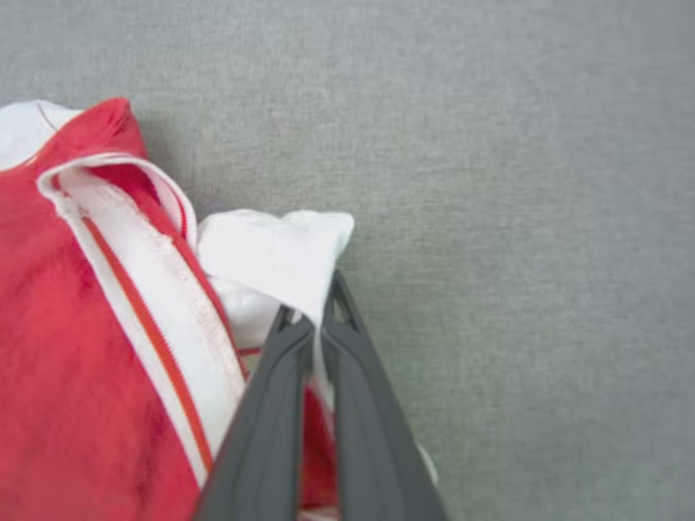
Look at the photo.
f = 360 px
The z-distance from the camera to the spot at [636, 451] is 14.4 cm.
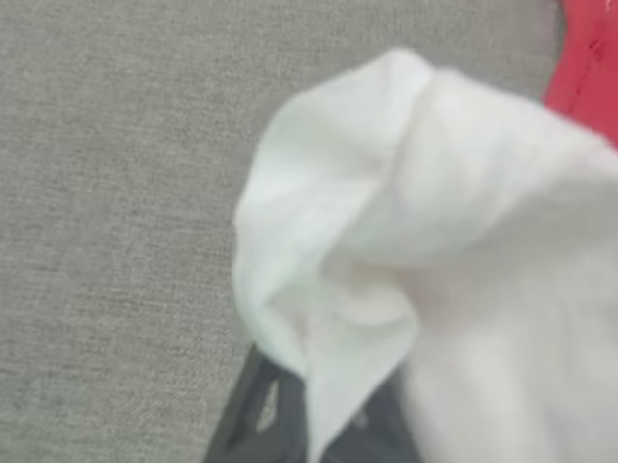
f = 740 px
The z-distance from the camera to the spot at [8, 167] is 21.1 cm.
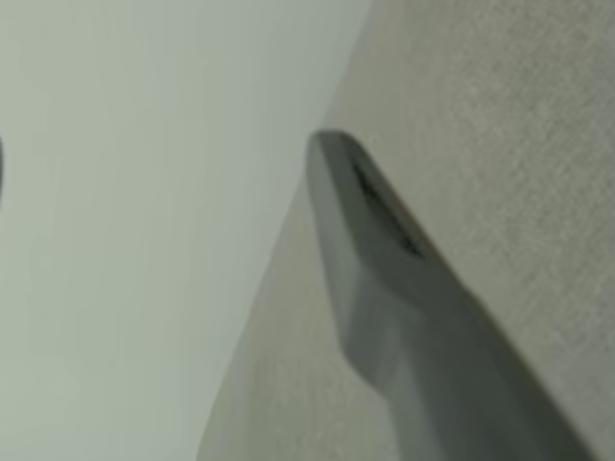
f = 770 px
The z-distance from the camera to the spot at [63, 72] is 66.6 cm.
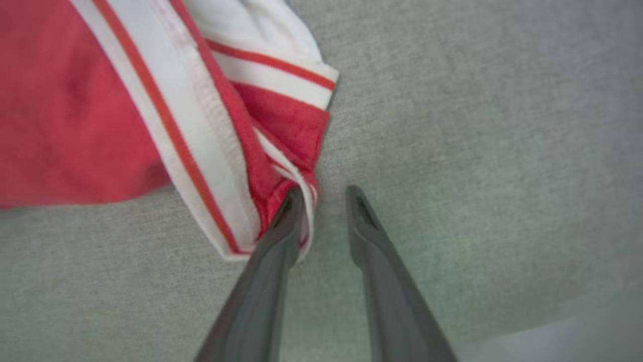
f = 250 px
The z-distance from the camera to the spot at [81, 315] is 11.8 cm.
